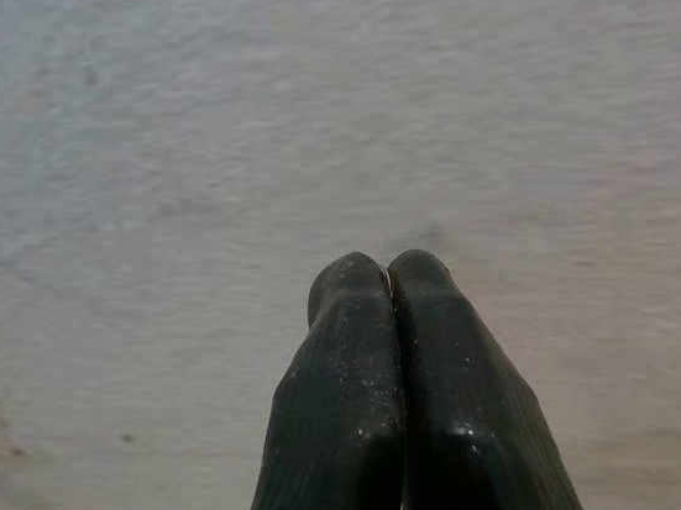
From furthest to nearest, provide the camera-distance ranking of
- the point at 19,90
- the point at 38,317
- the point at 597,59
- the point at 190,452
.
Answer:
1. the point at 190,452
2. the point at 38,317
3. the point at 19,90
4. the point at 597,59

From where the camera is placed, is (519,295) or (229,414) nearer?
(519,295)

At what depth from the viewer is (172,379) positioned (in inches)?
6.72

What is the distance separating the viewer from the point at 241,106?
0.117 metres

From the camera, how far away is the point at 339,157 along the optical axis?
119mm

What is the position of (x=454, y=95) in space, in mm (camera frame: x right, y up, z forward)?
(25, 35, 109)

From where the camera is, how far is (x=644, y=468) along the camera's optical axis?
0.524ft

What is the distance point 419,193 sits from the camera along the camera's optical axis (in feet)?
0.396

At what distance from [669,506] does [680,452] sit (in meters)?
0.026

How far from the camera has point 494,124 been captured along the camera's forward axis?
0.111 m

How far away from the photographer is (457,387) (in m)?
0.061

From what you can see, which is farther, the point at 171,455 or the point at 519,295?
the point at 171,455

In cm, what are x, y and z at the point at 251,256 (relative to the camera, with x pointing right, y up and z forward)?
(-2.5, 0.0, 13.9)

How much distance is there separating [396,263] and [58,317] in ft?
0.383

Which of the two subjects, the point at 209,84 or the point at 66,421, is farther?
the point at 66,421

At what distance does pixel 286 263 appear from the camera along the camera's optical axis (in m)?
0.138

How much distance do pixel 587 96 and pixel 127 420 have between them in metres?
0.181

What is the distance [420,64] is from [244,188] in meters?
0.053

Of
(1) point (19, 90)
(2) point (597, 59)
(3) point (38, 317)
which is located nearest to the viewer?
(2) point (597, 59)

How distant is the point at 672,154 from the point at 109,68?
129mm

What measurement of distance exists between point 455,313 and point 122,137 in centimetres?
9.6

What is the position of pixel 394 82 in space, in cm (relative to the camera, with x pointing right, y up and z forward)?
(1.2, 3.8, 10.9)

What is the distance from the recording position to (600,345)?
138 mm
